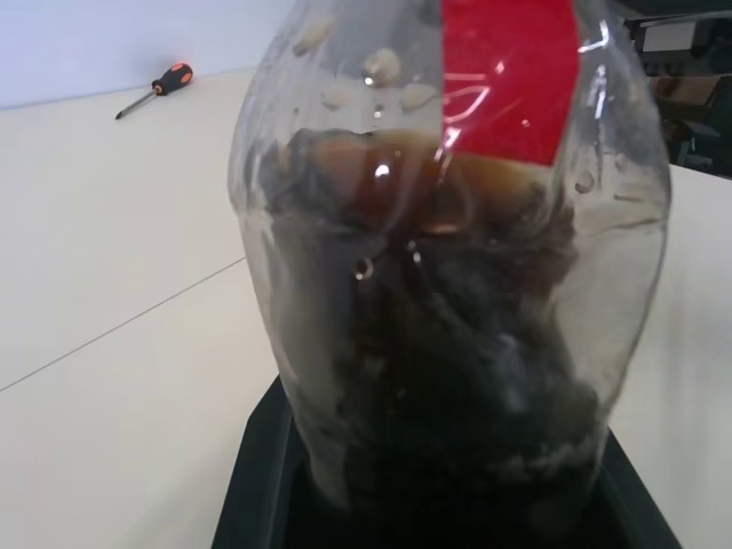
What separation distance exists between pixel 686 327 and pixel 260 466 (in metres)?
0.324

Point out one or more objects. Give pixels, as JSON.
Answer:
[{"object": "red label", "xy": [510, 74]}, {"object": "dark drink", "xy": [458, 378]}]

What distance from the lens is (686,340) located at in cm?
28.8

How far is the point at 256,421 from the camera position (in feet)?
0.247

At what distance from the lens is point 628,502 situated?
65 millimetres

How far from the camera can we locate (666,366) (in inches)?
10.55

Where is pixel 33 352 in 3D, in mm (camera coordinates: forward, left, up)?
(238, 181, -41)

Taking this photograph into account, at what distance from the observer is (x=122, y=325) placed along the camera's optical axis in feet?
0.848

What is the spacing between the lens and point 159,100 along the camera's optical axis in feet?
1.925

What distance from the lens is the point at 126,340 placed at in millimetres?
250

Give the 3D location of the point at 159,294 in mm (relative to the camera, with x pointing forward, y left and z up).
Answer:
(282, 133, -11)

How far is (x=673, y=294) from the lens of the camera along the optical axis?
0.319 metres
